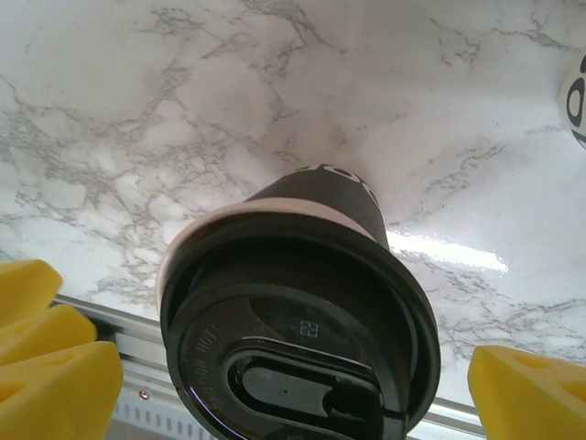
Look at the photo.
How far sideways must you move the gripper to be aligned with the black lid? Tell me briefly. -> Around 2 millimeters right.
